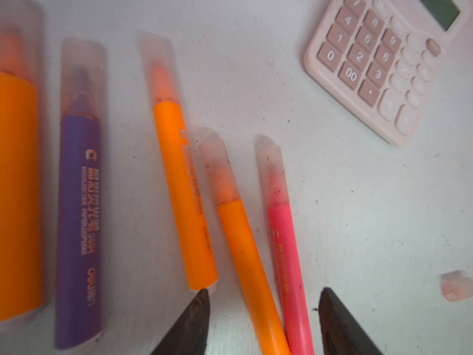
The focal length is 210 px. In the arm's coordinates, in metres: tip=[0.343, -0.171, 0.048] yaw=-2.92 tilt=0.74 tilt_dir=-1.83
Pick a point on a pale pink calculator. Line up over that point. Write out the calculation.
Pale pink calculator: at (373, 55)
Spot straight below the gripper: (244, 287)
Error right in the picture ≈ 0.105 m
Error up in the picture ≈ 0.160 m
Picture right, in the arm's axes = (cos(yaw), sin(yaw)) = (cos(-2.92), sin(-2.92)) = (-0.976, -0.220)
Picture up, in the arm's axes = (-sin(yaw), cos(yaw)) = (0.220, -0.976)
Move = error right × picture right + error up × picture up = 0.105 × (-0.976, -0.220) + 0.160 × (0.220, -0.976) = (-0.067, -0.179) m
New position = tip + move = (0.343, -0.171) + (-0.067, -0.179) = (0.276, -0.350) m
Distance to move = √((-0.067)² + (-0.179)²) = 0.191 m
Lined up already (within 0.02 m)? 0.191 ≥ 0.02, so no
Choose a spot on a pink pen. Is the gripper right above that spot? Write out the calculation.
Pink pen: at (272, 173)
Spot straight below the gripper: (244, 287)
Error right in the picture ≈ 0.020 m
Error up in the picture ≈ 0.063 m
Picture right, in the arm's axes = (cos(yaw), sin(yaw)) = (cos(-2.92), sin(-2.92)) = (-0.976, -0.220)
Picture up, in the arm's axes = (-sin(yaw), cos(yaw)) = (0.220, -0.976)
Move = error right × picture right + error up × picture up = 0.020 × (-0.976, -0.220) + 0.063 × (0.220, -0.976) = (-0.006, -0.066) m
New position = tip + move = (0.343, -0.171) + (-0.006, -0.066) = (0.337, -0.237) m
Distance to move = √((-0.006)² + (-0.066)²) = 0.066 m
Lined up (within 0.02 m)? 0.066 ≥ 0.02, so no
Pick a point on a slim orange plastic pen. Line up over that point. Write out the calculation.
Slim orange plastic pen: at (222, 182)
Spot straight below the gripper: (244, 287)
Error right in the picture ≈ -0.013 m
Error up in the picture ≈ 0.055 m
Picture right, in the arm's axes = (cos(yaw), sin(yaw)) = (cos(-2.92), sin(-2.92)) = (-0.976, -0.220)
Picture up, in the arm's axes = (-sin(yaw), cos(yaw)) = (0.220, -0.976)
Move = error right × picture right + error up × picture up = -0.013 × (-0.976, -0.220) + 0.055 × (0.220, -0.976) = (0.025, -0.051) m
New position = tip + move = (0.343, -0.171) + (0.025, -0.051) = (0.368, -0.222) m
Distance to move = √(0.025² + (-0.051)²) = 0.057 m
Lined up already (within 0.02 m)? 0.057 ≥ 0.02, so no
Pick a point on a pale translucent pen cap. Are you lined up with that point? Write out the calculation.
Pale translucent pen cap: at (82, 53)
Spot straight below the gripper: (244, 287)
Error right in the picture ≈ -0.088 m
Error up in the picture ≈ 0.115 m
Picture right, in the arm's axes = (cos(yaw), sin(yaw)) = (cos(-2.92), sin(-2.92)) = (-0.976, -0.220)
Picture up, in the arm's axes = (-sin(yaw), cos(yaw)) = (0.220, -0.976)
Move = error right × picture right + error up × picture up = -0.088 × (-0.976, -0.220) + 0.115 × (0.220, -0.976) = (0.111, -0.093) m
New position = tip + move = (0.343, -0.171) + (0.111, -0.093) = (0.454, -0.264) m
Distance to move = √(0.111² + (-0.093)²) = 0.145 m
Lined up (within 0.02 m)? 0.145 ≥ 0.02, so no
